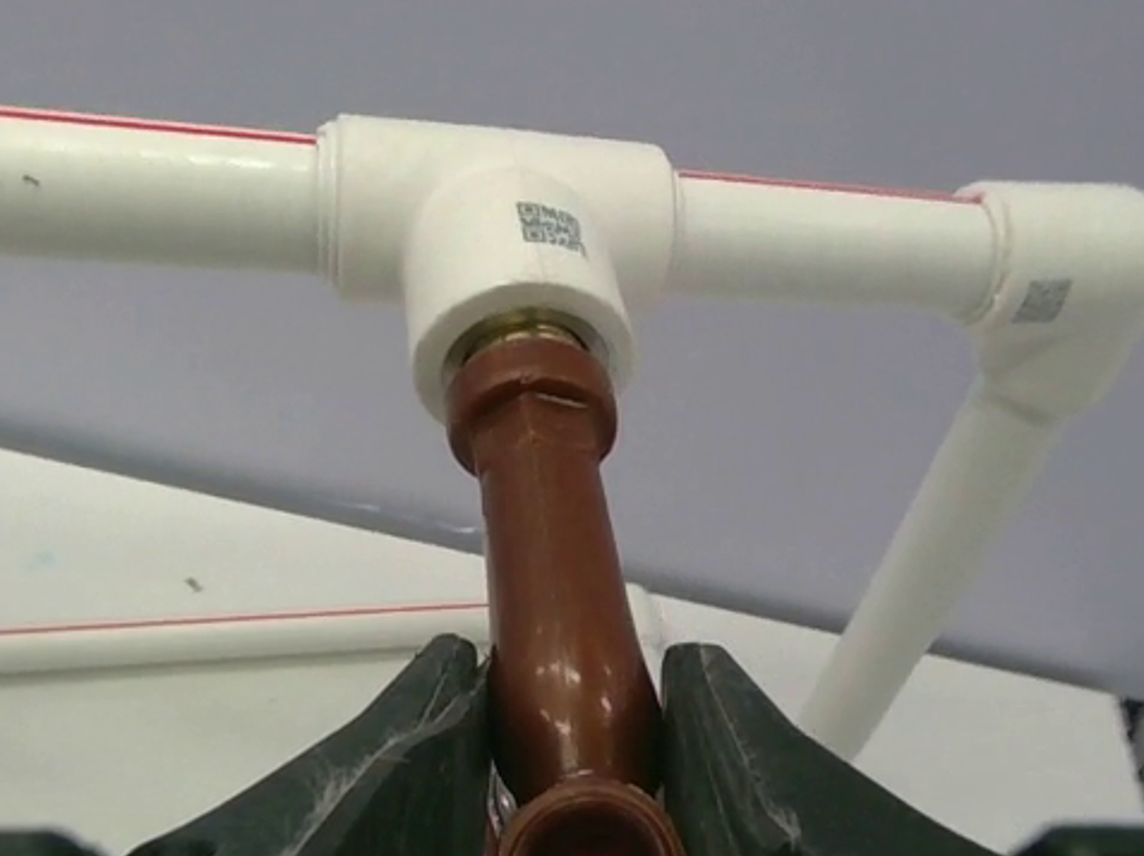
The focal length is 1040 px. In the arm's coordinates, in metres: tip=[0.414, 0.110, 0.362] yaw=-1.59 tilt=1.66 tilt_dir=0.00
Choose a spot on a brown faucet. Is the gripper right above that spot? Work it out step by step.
Brown faucet: at (560, 617)
Spot straight below the gripper: (579, 666)
Gap right in the picture ≈ -0.005 m
Gap up in the picture ≈ -0.004 m
Picture right, in the arm's axes = (cos(yaw), sin(yaw)) = (cos(-1.59), sin(-1.59)) = (-0.019, -1.000)
Picture up, in the arm's axes = (-sin(yaw), cos(yaw)) = (1.000, -0.019)
Move = gap right × picture right + gap up × picture up = -0.005 × (-0.019, -1.000) + (-0.004) × (1.000, -0.019) = (-0.004, 0.005) m
Target = tip + move = (0.414, 0.110) + (-0.004, 0.005) = (0.410, 0.115) m
Length of the move = √((-0.004)² + 0.005²) = 0.006 m
Lined up (within 0.02 m)? 0.006 < 0.02, so yes
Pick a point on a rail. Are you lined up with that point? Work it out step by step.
Rail: at (44, 173)
Spot straight below the gripper: (579, 666)
Gap right in the picture ≈ -0.093 m
Gap up in the picture ≈ 0.065 m
Picture right, in the arm's axes = (cos(yaw), sin(yaw)) = (cos(-1.59), sin(-1.59)) = (-0.019, -1.000)
Picture up, in the arm's axes = (-sin(yaw), cos(yaw)) = (1.000, -0.019)
Move = gap right × picture right + gap up × picture up = -0.093 × (-0.019, -1.000) + 0.065 × (1.000, -0.019) = (0.067, 0.092) m
Target = tip + move = (0.414, 0.110) + (0.067, 0.092) = (0.481, 0.202) m
Length of the move = √(0.067² + 0.092²) = 0.114 m
Lined up (within 0.02 m)? 0.114 ≥ 0.02, so no
